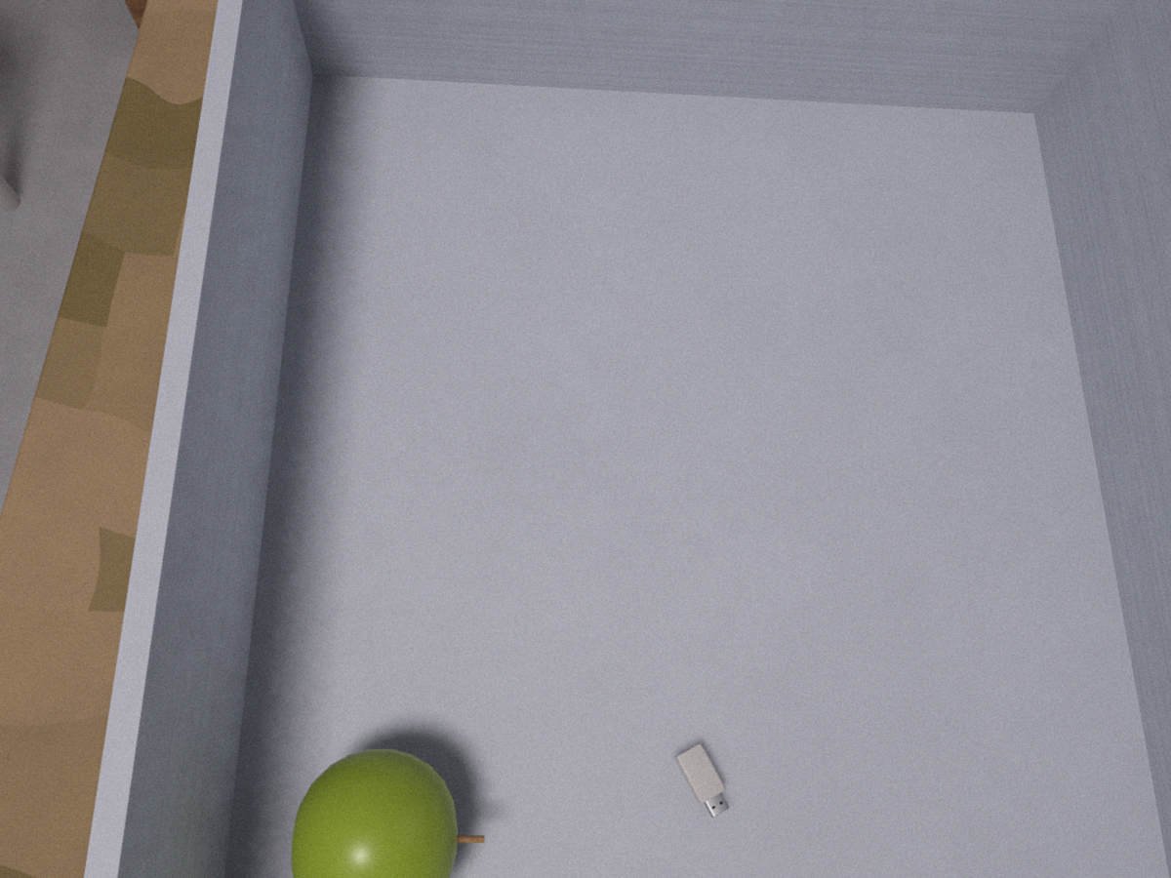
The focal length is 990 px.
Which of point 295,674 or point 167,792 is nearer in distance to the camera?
point 167,792

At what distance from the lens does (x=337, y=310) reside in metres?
0.46

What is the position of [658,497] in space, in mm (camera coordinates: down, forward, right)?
(26, 444, 33)

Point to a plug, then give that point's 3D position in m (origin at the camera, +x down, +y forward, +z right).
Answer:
[703, 778], at (0.137, 0.398, 0.048)

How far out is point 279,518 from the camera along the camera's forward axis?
1.400 ft

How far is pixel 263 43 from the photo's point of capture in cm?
40.5

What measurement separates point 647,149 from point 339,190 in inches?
6.14

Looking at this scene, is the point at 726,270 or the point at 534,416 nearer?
the point at 534,416

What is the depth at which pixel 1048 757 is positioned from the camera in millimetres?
420

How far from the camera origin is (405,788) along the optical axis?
1.128 feet

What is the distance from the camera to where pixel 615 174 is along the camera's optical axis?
498 millimetres

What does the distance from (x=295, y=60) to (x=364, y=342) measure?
13.7 centimetres

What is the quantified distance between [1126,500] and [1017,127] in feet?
0.70

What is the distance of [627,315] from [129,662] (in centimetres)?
26.9

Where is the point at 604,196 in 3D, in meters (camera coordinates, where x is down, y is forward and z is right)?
(-0.121, 0.493, 0.010)

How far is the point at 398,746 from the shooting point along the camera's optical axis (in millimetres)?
400

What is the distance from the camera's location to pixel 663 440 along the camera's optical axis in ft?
1.49

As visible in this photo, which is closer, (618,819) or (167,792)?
(167,792)
